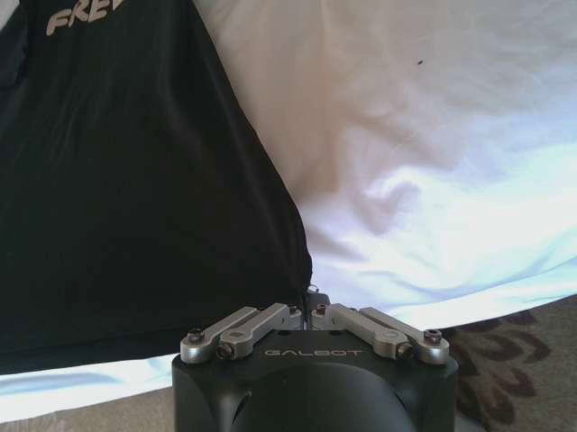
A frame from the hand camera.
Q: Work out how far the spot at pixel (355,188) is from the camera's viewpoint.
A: The camera is 24.6 cm from the spot at pixel (355,188).
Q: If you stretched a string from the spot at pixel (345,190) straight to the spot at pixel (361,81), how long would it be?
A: About 8.4 cm, straight-line.
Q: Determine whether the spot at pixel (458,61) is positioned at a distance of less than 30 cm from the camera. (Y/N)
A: Y
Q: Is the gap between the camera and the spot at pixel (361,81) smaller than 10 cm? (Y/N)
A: N
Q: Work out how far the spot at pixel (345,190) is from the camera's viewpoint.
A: Roughly 24.8 cm from the viewpoint.
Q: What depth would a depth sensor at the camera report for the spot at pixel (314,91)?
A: The depth is 27.0 cm.
